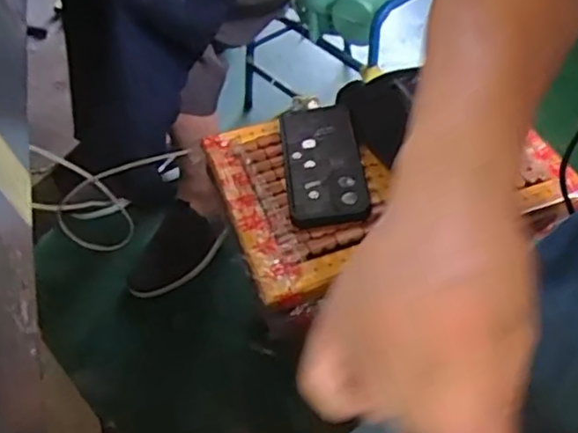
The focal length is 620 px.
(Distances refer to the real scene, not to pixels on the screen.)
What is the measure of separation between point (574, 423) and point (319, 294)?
26.8cm

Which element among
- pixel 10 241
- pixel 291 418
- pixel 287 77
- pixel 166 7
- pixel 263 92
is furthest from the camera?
pixel 287 77

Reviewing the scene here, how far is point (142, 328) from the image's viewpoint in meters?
1.115

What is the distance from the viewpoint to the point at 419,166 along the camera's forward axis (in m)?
0.283

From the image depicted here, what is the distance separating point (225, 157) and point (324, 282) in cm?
20.5

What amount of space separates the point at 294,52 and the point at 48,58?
0.606 meters

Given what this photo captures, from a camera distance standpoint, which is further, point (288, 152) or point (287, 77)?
point (287, 77)

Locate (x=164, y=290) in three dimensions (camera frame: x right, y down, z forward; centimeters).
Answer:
(-21.9, 13.3, 114.4)

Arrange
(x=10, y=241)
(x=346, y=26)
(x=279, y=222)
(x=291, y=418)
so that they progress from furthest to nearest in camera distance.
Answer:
(x=346, y=26) → (x=291, y=418) → (x=279, y=222) → (x=10, y=241)

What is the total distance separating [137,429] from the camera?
0.990m

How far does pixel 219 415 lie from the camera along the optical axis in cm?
101.9

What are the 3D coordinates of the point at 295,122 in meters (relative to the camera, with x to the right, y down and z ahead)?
(0.009, -0.105, 0.703)

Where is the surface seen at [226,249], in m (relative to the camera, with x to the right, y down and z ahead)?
(-0.111, 0.060, 1.149)

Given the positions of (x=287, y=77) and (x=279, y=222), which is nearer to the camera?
(x=279, y=222)

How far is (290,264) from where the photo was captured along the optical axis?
582 millimetres

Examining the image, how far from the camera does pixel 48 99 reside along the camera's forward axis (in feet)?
4.543

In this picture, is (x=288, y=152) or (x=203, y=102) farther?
(x=203, y=102)

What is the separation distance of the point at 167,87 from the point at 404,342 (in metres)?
1.010

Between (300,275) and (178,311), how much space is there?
23.36 inches

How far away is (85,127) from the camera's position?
1245 mm

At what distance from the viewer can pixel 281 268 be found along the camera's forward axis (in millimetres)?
580

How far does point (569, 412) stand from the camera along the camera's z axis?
35.1cm

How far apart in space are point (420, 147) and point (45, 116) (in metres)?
1.195
